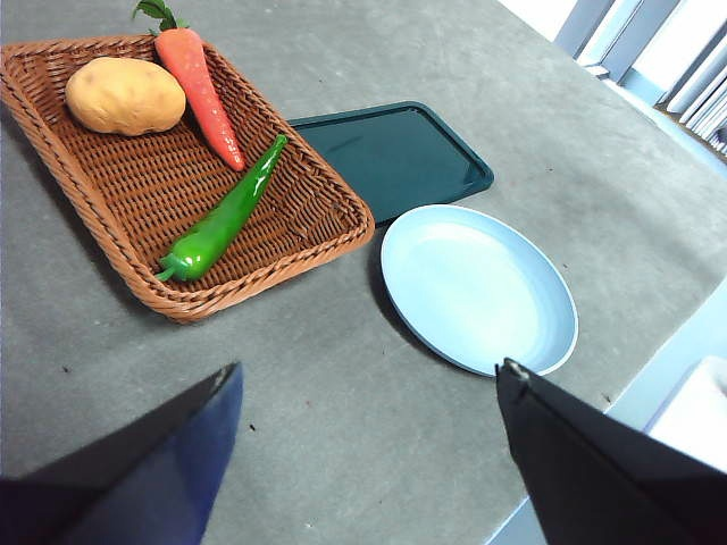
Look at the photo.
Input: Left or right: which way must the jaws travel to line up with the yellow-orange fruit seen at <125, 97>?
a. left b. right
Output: a. left
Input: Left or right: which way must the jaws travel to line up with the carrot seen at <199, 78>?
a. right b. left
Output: b. left
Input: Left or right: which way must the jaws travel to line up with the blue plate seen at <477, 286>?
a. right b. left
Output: a. right
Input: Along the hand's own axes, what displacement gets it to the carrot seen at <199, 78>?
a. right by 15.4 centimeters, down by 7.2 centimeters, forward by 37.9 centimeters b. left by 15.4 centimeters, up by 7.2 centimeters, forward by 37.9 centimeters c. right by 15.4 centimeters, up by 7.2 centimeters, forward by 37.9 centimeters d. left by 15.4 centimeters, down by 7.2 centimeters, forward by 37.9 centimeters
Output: b. left by 15.4 centimeters, up by 7.2 centimeters, forward by 37.9 centimeters
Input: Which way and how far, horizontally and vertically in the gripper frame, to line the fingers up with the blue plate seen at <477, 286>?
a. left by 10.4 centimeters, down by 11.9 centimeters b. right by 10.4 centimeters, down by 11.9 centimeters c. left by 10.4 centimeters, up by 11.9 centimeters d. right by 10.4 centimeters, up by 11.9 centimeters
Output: b. right by 10.4 centimeters, down by 11.9 centimeters
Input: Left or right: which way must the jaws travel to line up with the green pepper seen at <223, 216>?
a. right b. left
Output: b. left
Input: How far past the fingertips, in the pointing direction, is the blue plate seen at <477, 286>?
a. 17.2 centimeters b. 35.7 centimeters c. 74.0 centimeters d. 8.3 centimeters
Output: b. 35.7 centimeters
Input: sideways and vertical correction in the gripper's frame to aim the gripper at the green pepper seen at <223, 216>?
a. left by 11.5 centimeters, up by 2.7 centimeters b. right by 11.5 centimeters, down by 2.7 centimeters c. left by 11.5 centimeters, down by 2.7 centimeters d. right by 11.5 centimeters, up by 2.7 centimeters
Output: c. left by 11.5 centimeters, down by 2.7 centimeters
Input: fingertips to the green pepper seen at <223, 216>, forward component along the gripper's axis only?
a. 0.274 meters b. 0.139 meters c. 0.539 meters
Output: a. 0.274 meters
